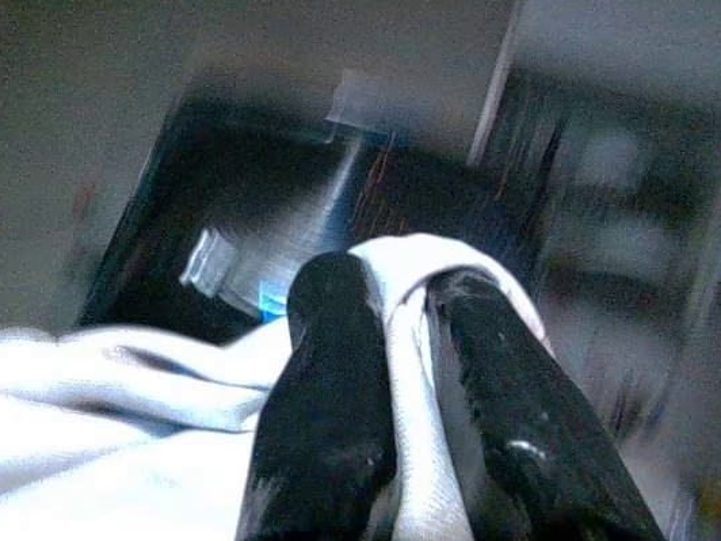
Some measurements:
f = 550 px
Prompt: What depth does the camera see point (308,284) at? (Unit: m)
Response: Looks like 0.081 metres.

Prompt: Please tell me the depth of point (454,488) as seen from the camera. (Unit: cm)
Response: Point (454,488) sits about 6.3 centimetres away.

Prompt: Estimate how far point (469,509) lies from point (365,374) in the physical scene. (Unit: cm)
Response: 1.9 centimetres

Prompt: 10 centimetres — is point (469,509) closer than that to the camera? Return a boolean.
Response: true

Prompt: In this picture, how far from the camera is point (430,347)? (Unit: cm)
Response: About 7.9 centimetres from the camera.

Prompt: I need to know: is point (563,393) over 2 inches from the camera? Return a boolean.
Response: true

